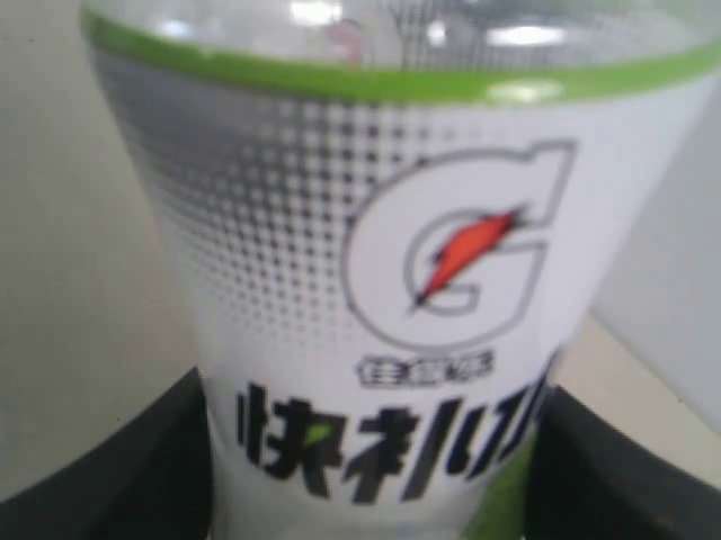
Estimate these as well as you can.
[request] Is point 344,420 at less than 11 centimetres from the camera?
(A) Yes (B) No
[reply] (A)
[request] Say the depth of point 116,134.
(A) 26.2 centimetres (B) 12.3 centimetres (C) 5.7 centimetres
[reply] (A)
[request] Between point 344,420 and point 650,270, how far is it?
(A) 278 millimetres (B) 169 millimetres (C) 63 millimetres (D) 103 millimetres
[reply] (A)
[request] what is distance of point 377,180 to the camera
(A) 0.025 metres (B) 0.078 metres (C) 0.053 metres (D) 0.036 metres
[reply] (C)
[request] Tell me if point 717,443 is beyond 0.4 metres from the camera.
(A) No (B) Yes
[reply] (A)
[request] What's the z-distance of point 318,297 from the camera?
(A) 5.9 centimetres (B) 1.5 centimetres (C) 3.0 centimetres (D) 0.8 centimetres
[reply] (A)
